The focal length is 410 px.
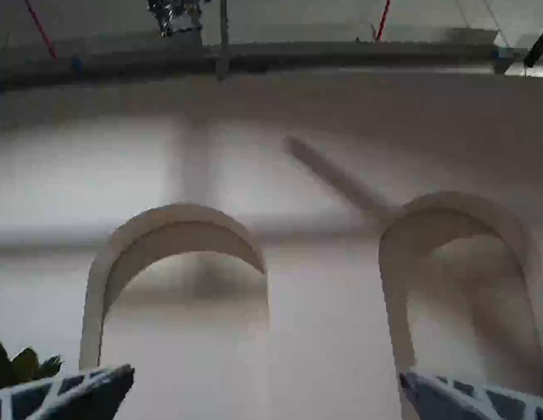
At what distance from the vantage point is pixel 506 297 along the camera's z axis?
6.146 ft

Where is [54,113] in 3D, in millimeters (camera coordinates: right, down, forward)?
(-1194, -547, 2187)

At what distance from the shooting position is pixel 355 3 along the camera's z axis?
3977 millimetres

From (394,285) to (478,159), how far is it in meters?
0.779

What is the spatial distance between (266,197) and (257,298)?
481 mm

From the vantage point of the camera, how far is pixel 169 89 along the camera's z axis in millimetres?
2251

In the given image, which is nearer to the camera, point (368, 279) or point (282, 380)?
point (282, 380)

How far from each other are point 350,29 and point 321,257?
315.3cm

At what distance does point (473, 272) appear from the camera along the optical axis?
1.935 metres

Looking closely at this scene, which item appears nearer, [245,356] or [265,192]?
[245,356]

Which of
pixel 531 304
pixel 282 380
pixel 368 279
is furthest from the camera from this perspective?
pixel 531 304

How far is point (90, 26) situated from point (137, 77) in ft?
6.709

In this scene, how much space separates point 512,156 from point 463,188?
0.369 meters

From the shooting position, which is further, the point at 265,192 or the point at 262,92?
the point at 262,92

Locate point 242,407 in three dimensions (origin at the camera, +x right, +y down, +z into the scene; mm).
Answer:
(-124, 840, 1640)

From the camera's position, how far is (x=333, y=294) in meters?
1.693

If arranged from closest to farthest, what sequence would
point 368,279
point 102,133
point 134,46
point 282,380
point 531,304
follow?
point 282,380 → point 368,279 → point 531,304 → point 102,133 → point 134,46

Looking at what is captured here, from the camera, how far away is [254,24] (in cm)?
404.6

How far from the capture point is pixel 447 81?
227.9cm

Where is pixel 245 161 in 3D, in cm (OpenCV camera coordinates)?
(-12.7, -24.2, 201.5)

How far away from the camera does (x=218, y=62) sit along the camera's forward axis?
7.290ft

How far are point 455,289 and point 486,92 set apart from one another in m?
1.149

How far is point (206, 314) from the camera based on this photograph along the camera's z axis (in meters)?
1.839
